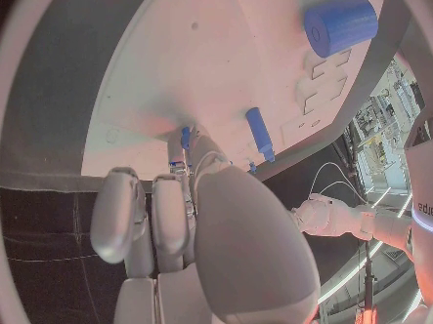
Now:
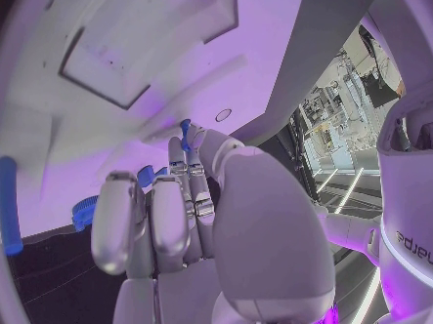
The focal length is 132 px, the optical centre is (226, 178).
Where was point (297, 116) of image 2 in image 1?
[351, 127]
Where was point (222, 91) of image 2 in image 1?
[320, 111]
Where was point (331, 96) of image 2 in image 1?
[384, 105]
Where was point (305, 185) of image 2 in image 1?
[357, 191]
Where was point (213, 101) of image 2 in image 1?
[315, 116]
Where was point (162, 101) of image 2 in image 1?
[301, 113]
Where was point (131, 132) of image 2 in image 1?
[283, 124]
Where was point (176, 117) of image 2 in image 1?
[300, 121]
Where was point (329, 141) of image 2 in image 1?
[382, 155]
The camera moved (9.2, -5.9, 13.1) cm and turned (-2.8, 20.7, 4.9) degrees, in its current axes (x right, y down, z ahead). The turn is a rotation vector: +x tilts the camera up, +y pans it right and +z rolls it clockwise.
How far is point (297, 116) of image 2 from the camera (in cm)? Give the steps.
Match in image 1: (351, 127)
Lens distortion: too large to triangulate
Depth by eye ≈ 59.7 cm
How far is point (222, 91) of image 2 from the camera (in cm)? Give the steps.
Match in image 1: (320, 111)
Lens distortion: too large to triangulate
Depth by eye ≈ 11.5 cm
